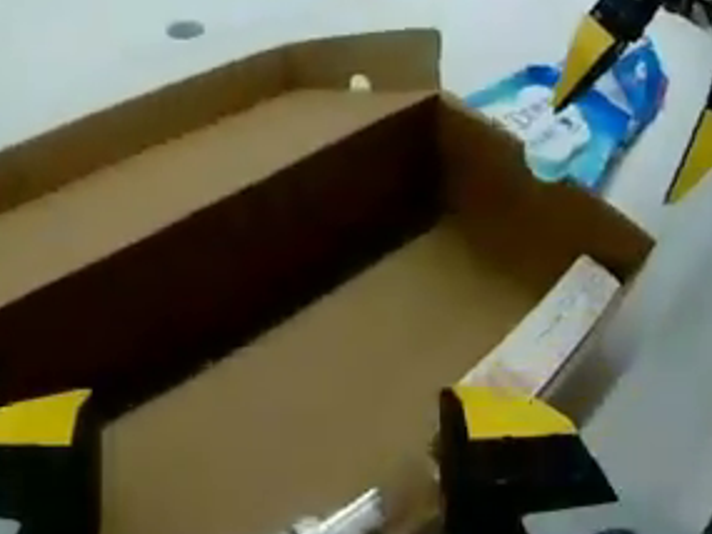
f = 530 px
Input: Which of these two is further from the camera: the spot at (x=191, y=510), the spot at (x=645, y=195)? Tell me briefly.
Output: The more distant is the spot at (x=645, y=195).
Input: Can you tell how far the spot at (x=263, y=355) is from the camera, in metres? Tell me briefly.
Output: That's 0.276 m.
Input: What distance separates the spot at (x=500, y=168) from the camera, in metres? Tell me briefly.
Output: Around 0.288 m.
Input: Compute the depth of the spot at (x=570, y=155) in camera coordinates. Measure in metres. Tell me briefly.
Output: Roughly 0.359 m.
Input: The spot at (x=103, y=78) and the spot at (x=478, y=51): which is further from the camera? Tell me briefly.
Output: The spot at (x=478, y=51) is deeper.
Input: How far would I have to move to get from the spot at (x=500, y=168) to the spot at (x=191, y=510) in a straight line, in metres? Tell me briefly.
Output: Around 0.239 m.
